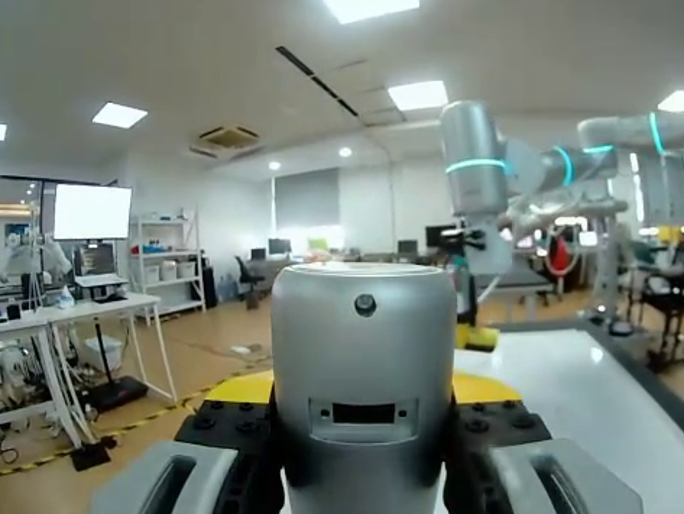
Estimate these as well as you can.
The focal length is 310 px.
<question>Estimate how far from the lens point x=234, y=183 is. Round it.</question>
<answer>5.6 m.</answer>
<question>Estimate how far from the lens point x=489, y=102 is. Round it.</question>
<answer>3.1 m.</answer>
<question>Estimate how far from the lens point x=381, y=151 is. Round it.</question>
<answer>4.8 m.</answer>
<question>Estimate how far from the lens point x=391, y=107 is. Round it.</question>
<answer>3.4 m.</answer>
